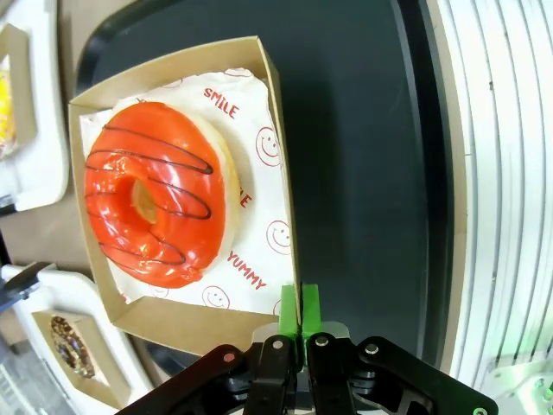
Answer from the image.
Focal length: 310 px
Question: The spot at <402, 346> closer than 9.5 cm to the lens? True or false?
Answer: False.

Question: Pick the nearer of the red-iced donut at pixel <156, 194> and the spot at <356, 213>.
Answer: That would be the red-iced donut at pixel <156, 194>.

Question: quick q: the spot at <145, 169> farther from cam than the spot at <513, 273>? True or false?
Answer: False.

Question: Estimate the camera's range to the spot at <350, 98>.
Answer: Roughly 17.1 cm.

